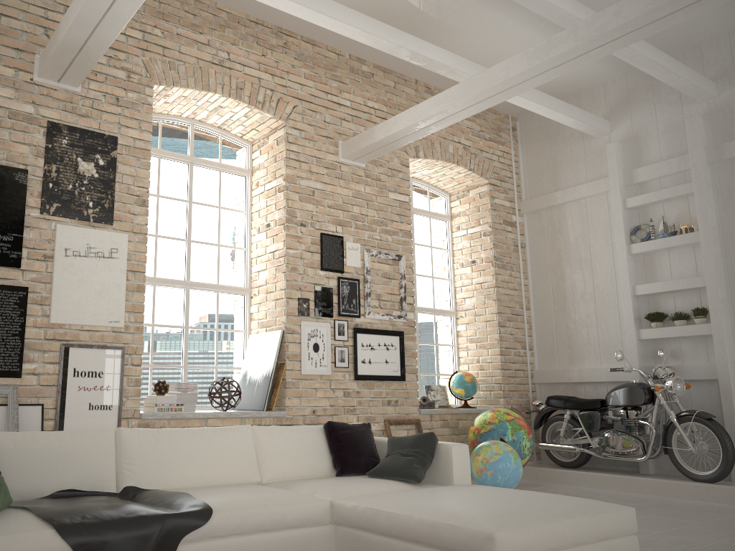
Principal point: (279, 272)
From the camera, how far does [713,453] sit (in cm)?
610

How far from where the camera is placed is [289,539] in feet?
11.0

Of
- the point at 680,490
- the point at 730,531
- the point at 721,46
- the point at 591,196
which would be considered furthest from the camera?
the point at 591,196

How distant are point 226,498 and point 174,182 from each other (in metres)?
3.85

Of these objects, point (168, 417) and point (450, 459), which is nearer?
point (450, 459)

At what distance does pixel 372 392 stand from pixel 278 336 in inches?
49.8

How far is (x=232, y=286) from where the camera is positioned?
665 cm

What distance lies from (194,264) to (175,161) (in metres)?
1.07

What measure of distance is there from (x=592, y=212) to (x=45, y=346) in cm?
645

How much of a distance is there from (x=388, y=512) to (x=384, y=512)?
0.11ft

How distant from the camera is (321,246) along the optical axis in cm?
651

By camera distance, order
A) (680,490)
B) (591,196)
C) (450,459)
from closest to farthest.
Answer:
1. (450,459)
2. (680,490)
3. (591,196)

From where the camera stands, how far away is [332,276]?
655 centimetres

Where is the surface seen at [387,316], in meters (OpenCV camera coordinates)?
(1.16, 0.47, 6.86)

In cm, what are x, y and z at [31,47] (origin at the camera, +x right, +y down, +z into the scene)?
(-200, -181, 517)

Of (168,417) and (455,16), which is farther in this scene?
(455,16)

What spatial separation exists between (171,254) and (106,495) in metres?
3.12

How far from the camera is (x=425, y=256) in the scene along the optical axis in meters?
8.39

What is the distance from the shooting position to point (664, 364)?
22.7 feet

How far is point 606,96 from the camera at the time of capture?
7.82m

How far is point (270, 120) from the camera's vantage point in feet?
21.4

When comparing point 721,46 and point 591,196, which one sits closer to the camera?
point 721,46

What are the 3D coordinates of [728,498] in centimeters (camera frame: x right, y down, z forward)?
(408, 206, 582)
